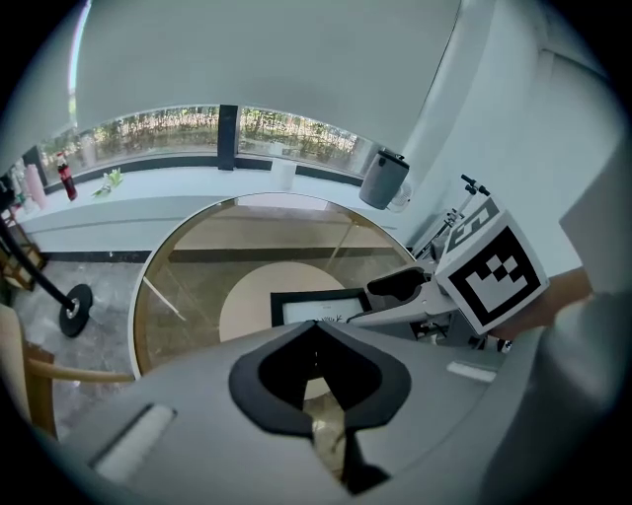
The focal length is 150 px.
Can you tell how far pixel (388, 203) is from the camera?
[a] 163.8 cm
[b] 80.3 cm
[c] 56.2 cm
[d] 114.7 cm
b

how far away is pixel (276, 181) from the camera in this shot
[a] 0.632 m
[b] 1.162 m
a

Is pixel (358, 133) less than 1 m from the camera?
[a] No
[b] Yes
b

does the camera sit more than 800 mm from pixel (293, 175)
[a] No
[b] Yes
a

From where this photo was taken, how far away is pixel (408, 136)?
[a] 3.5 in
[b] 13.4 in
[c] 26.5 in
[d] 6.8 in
c

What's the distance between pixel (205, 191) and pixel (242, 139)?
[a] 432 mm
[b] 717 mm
a

